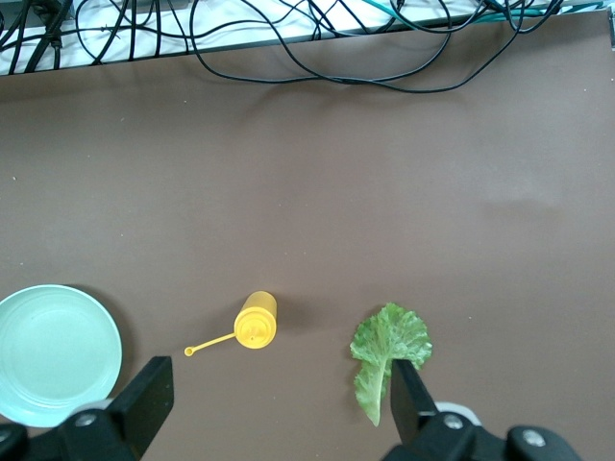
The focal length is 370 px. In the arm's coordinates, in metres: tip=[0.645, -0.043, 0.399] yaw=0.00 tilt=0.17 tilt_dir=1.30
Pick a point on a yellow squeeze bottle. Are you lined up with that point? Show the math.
Yellow squeeze bottle: at (255, 328)
Where the gripper would land: (288, 285)
Gap right in the image ~ -0.037 m
Gap up in the image ~ -0.033 m
Image right, in the arm's axes = (cos(yaw), sin(yaw)) = (cos(0.00), sin(0.00)) = (1.000, 0.000)
Image up, in the arm's axes = (-sin(yaw), cos(yaw)) = (0.000, 1.000)
Move = gap right * image right + gap up * image up = -0.037 * (1.000, 0.000) + (-0.033) * (0.000, 1.000) = (-0.037, -0.033) m
Target = tip + move = (0.645, -0.043) + (-0.037, -0.033) = (0.608, -0.076) m
Length of the move = sqrt((-0.037)**2 + (-0.033)**2) = 0.050 m
Lined up (within 0.02 m)? 0.050 >= 0.02, so no
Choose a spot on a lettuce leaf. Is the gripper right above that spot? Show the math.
Lettuce leaf: at (394, 333)
Where the gripper would land: (288, 285)
Gap right in the image ~ 0.158 m
Gap up in the image ~ -0.074 m
Image right, in the arm's axes = (cos(yaw), sin(yaw)) = (cos(0.00), sin(0.00)) = (1.000, 0.000)
Image up, in the arm's axes = (-sin(yaw), cos(yaw)) = (0.000, 1.000)
Move = gap right * image right + gap up * image up = 0.158 * (1.000, 0.000) + (-0.074) * (0.000, 1.000) = (0.158, -0.074) m
Target = tip + move = (0.645, -0.043) + (0.158, -0.074) = (0.803, -0.117) m
Length of the move = sqrt(0.158**2 + (-0.074)**2) = 0.174 m
Lined up (within 0.02 m)? 0.174 >= 0.02, so no
